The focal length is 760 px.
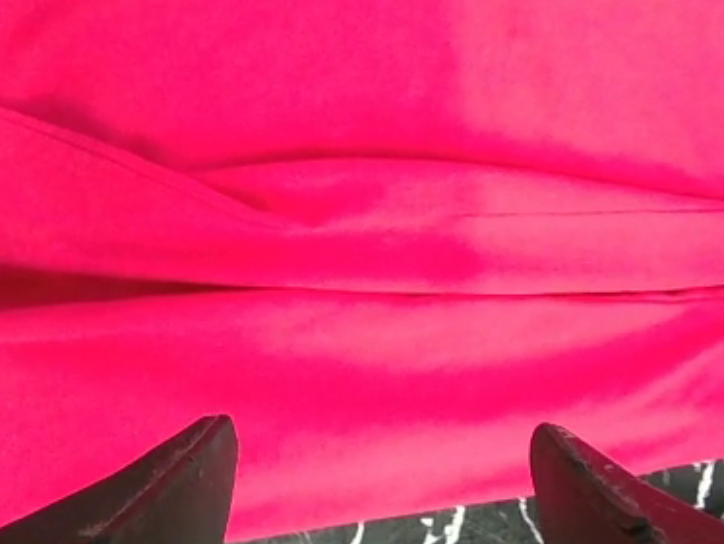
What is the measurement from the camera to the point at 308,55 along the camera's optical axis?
234 millimetres

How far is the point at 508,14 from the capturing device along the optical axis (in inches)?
10.18

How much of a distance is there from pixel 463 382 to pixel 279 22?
0.14 m

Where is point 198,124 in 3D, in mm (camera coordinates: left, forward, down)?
(47, 224, -42)

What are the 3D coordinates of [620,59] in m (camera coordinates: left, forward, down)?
(-0.095, 0.281, -0.078)

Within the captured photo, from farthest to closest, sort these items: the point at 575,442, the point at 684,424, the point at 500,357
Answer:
the point at 684,424 > the point at 500,357 > the point at 575,442

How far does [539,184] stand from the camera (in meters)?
0.27

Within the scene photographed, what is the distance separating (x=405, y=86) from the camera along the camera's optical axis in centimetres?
24.8

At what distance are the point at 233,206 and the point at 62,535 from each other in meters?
0.15

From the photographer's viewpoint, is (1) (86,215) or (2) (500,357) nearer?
(1) (86,215)

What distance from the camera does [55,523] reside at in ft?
0.29

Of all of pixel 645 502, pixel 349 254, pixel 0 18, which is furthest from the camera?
pixel 349 254

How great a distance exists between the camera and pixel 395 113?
0.25 meters

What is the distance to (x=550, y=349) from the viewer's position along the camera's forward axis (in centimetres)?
29.0

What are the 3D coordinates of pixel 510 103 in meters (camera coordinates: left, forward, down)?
(-0.051, 0.265, -0.058)

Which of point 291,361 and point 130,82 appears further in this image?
point 291,361

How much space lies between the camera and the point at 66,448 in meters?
0.23

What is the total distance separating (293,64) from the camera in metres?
0.23

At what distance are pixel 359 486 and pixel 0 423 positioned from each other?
0.392 feet

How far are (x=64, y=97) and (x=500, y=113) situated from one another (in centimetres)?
13.9

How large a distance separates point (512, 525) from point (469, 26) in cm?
19.7

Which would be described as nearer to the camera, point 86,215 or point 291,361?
point 86,215

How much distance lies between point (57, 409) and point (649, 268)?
0.22m
